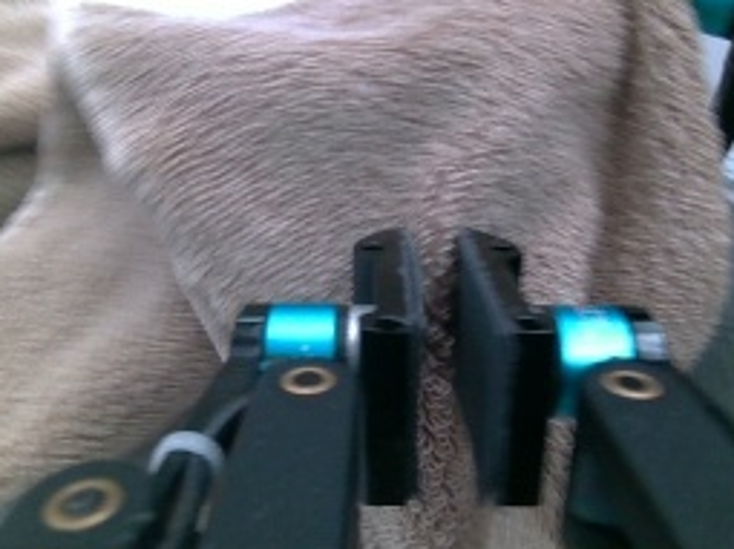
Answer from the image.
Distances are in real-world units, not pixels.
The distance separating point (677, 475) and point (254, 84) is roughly 4.2 in.
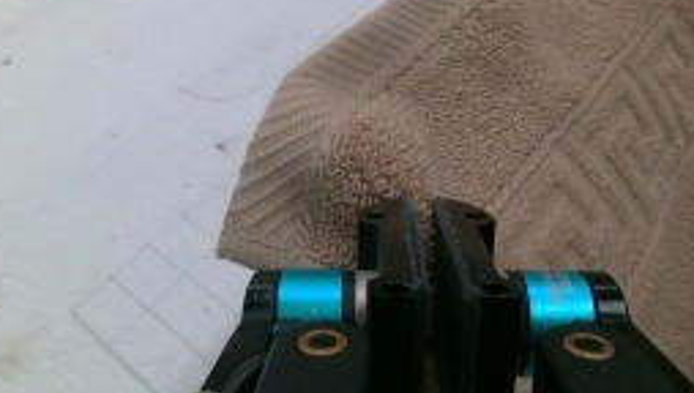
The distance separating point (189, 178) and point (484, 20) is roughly 6.1 in.
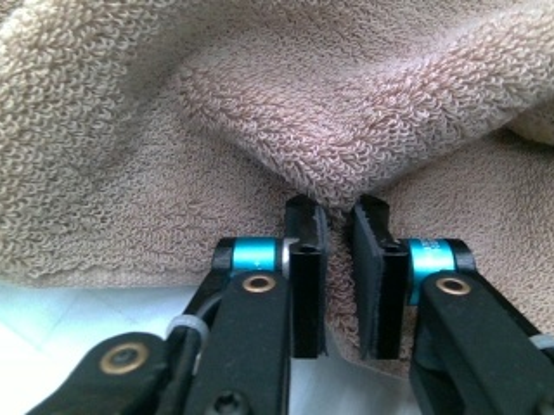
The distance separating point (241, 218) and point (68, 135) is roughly 2.1 in.
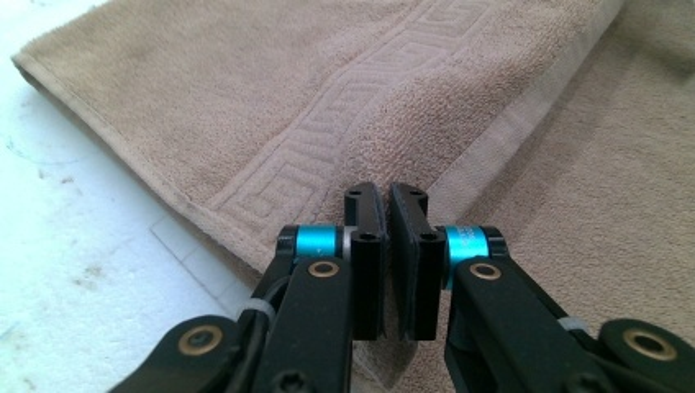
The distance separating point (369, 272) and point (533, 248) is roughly 4.2 in.
